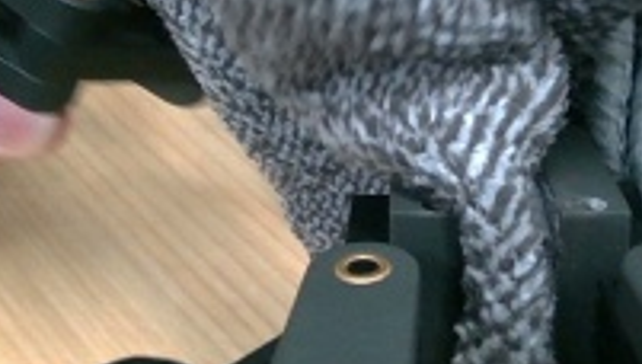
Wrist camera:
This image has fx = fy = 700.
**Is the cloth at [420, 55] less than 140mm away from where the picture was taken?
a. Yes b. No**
a

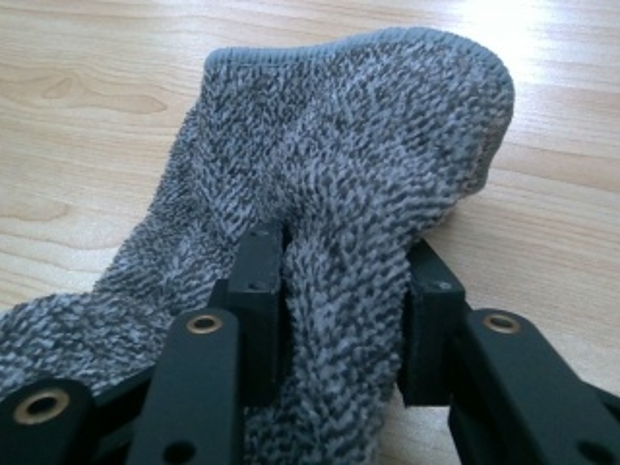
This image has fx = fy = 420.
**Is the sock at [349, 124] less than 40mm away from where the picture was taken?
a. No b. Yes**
a

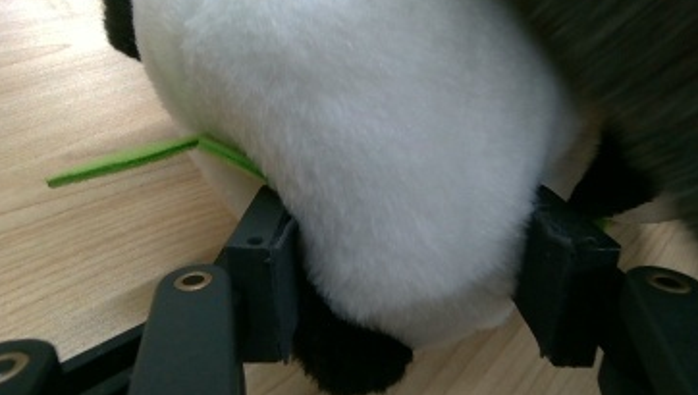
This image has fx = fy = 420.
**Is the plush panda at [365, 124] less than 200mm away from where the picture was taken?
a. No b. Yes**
b

